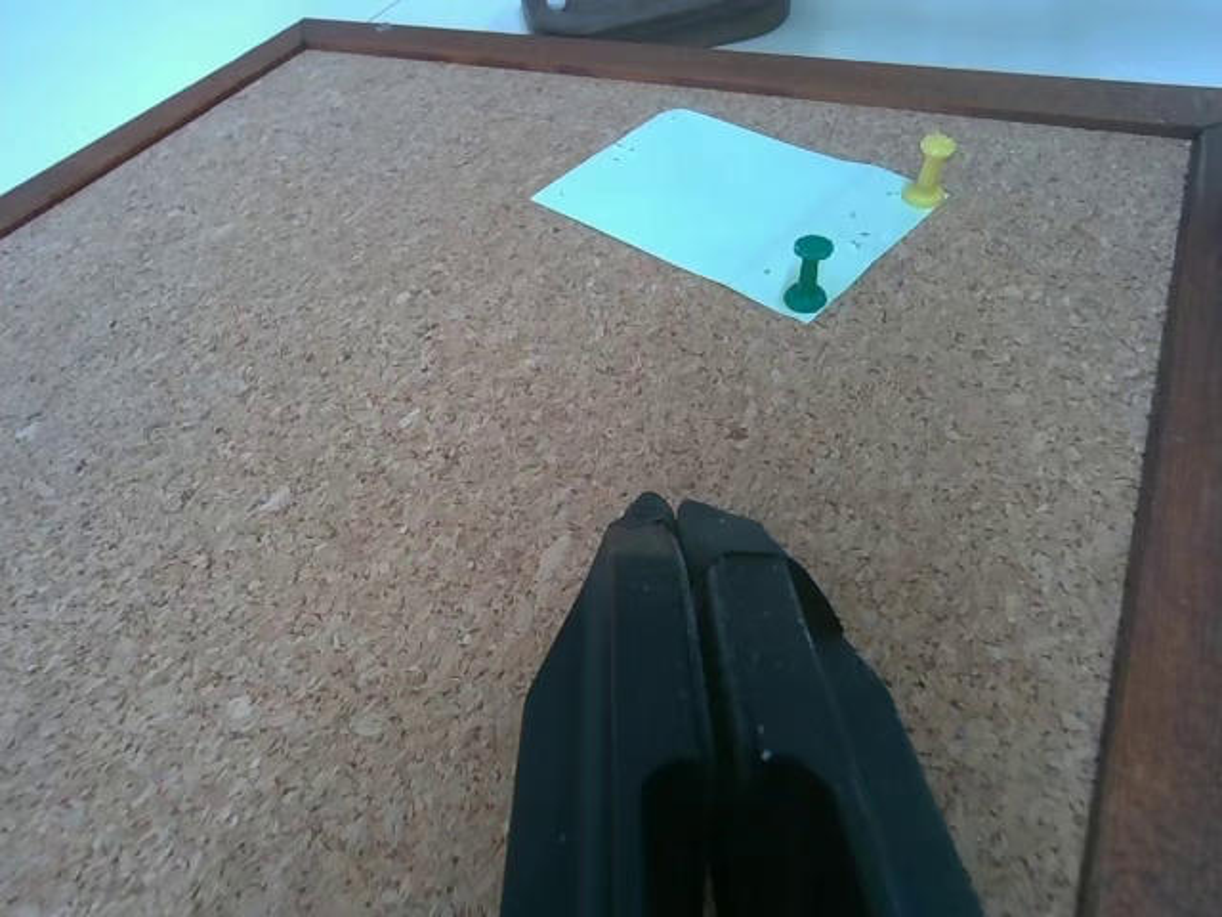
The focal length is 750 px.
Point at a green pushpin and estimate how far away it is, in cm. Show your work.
Pixel: (810, 276)
Edge pixels: (802, 313), (813, 235)
Size in the image = √((813 - 802)² + (313 - 235)²) = 79 px
True size ≈ 1.4 cm
Depth = focal length × true size / size in the image = 750 × 1.4 / 79 = 13.3 cm
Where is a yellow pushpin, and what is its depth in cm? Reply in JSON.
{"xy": [930, 169], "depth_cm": 14.3}
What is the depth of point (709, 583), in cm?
7.6
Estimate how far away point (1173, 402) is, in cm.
10.8
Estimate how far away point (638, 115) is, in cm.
18.9
